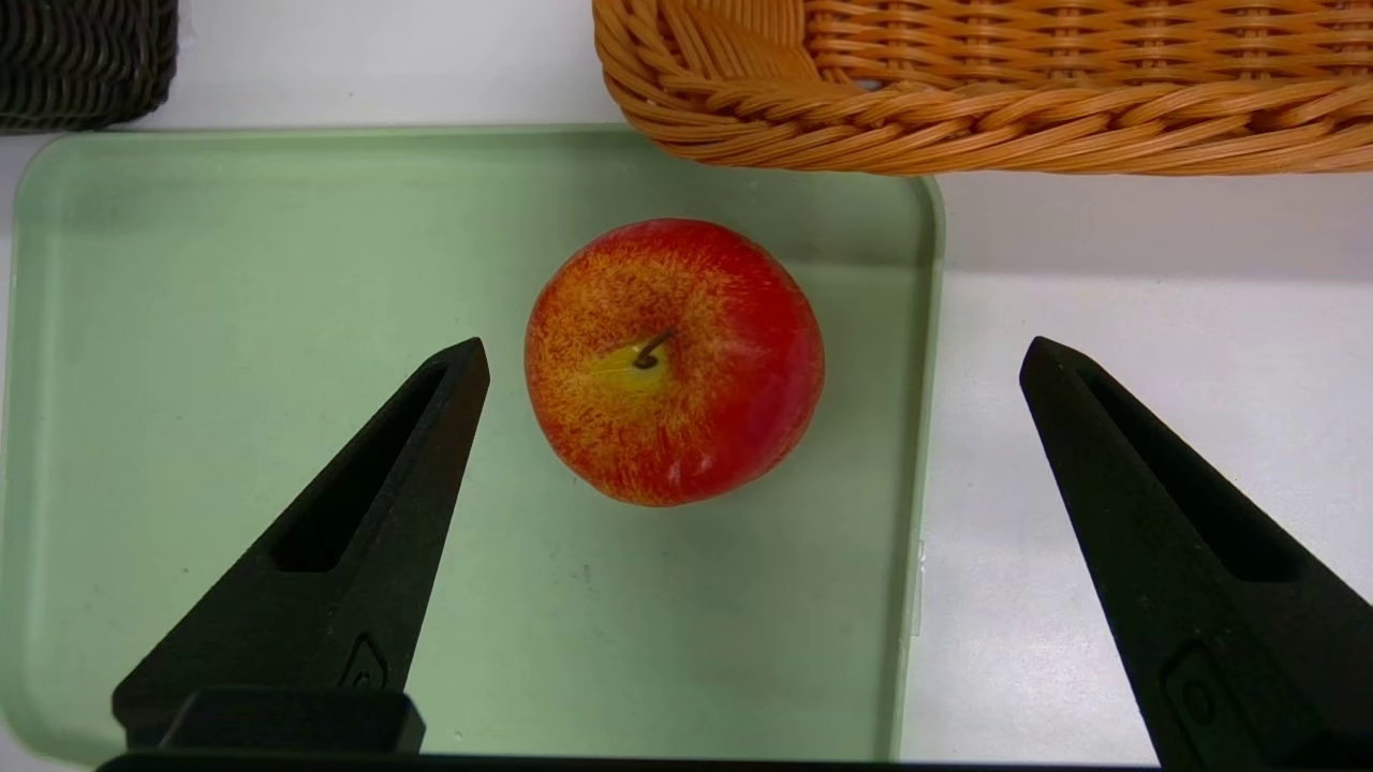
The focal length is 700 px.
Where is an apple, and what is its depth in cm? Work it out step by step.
Pixel: (674, 350)
Edge pixels: (536, 418), (806, 302)
Apparent span = √((806 - 536)² + (418 - 302)²) = 294 px
Physical span ≈ 7.5 cm
Depth = focal length · physical span / apparent span = 700 · 7.5 / 294 = 17.9 cm
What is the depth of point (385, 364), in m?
0.268
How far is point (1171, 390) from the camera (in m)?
0.202
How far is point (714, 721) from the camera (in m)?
0.234
